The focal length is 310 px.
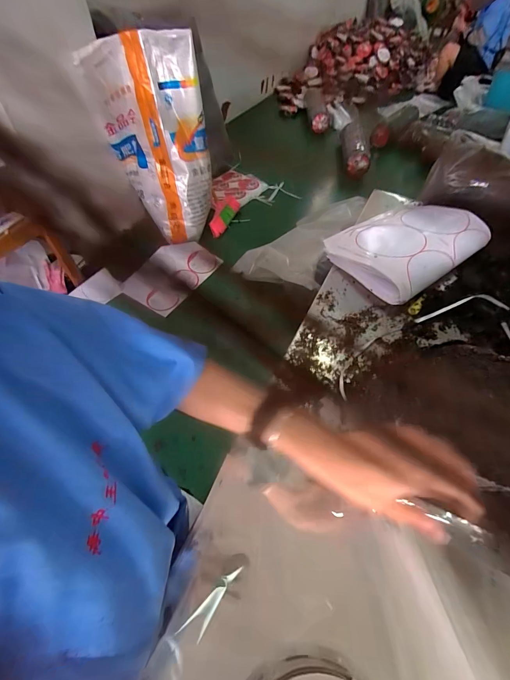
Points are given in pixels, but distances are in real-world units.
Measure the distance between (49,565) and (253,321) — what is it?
53.20 inches

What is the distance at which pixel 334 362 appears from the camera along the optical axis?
594 mm

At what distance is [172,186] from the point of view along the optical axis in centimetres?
156.0

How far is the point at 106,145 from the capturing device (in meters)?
1.54

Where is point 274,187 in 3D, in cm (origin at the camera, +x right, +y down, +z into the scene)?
(13.2, -102.5, 205.2)

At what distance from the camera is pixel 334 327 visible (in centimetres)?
64.1

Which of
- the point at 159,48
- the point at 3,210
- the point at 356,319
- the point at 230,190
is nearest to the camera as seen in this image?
the point at 356,319

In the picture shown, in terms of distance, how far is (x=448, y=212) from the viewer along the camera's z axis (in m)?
0.79

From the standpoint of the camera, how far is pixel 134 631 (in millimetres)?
253

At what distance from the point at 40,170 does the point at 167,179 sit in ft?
1.94

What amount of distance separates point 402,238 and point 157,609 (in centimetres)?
84.3

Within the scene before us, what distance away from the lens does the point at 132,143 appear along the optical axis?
4.876 ft

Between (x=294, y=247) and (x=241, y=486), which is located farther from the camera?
(x=294, y=247)

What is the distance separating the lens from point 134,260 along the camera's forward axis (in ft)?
6.24

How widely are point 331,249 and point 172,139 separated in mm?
1160

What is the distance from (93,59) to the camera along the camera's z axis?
1.26 metres

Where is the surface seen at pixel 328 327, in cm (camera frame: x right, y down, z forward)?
(15.4, -2.6, 64.2)

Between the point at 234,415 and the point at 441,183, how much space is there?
0.89 meters

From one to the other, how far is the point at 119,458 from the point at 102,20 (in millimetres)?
2159

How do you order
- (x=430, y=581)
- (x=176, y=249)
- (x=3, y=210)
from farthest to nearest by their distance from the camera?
(x=176, y=249) > (x=3, y=210) > (x=430, y=581)

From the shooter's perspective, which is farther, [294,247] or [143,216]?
[143,216]

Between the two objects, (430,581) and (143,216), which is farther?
(143,216)

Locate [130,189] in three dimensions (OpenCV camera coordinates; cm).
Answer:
(-70.1, -84.8, 172.3)
